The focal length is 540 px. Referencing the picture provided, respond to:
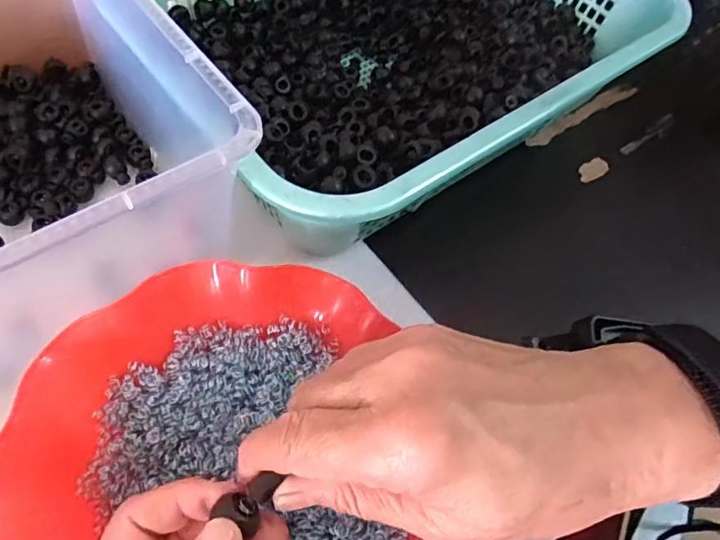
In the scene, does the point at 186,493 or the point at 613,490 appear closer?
the point at 613,490

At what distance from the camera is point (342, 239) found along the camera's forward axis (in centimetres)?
36.4

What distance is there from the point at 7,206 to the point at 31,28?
15.3cm

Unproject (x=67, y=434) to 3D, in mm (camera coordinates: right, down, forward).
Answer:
(-152, 85, 268)

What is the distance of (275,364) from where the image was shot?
300mm

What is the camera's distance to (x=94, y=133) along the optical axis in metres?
0.397

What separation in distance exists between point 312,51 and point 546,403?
0.394 metres

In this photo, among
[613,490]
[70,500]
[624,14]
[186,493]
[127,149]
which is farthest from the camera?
[624,14]

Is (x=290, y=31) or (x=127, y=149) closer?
(x=127, y=149)

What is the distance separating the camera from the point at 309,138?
361 millimetres

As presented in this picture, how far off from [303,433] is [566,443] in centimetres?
8.2

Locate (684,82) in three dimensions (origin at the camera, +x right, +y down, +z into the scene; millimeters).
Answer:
(289, -170, 507)

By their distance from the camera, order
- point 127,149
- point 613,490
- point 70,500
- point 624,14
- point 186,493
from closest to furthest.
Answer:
point 613,490, point 186,493, point 70,500, point 127,149, point 624,14

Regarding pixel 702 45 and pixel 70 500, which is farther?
pixel 702 45

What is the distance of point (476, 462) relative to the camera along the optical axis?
0.528 feet

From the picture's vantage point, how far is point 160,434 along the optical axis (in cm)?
28.5

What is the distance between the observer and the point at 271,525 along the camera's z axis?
0.199 meters

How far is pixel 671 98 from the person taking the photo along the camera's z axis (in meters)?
0.516

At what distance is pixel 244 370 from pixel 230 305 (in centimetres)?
3.8

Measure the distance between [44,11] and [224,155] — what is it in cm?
29.0

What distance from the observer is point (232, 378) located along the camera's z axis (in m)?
0.294

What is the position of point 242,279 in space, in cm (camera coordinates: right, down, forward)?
(-6.8, 0.6, 30.2)
